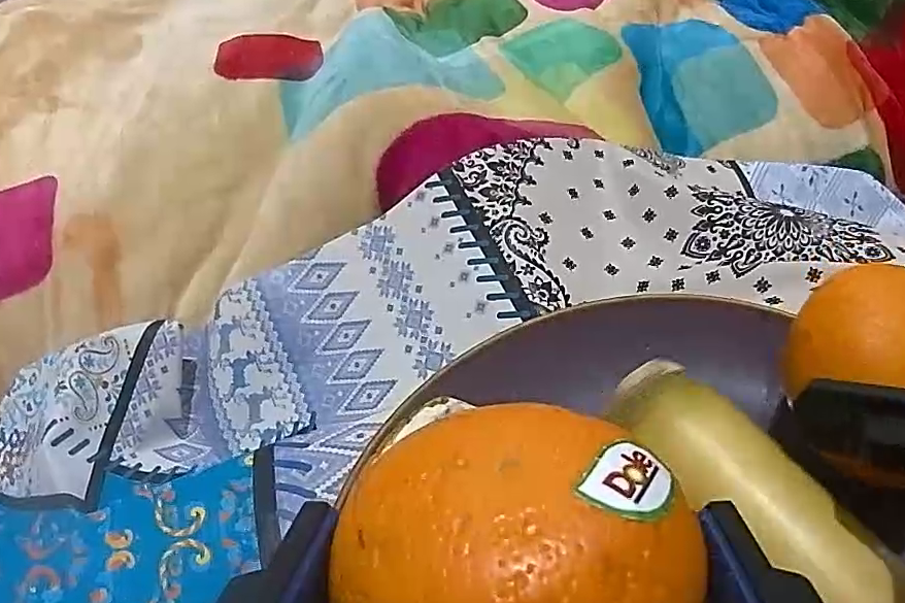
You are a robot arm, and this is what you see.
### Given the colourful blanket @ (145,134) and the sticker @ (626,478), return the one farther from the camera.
the colourful blanket

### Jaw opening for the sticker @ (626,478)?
0.013 m

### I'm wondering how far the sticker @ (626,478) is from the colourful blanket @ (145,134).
0.391 m

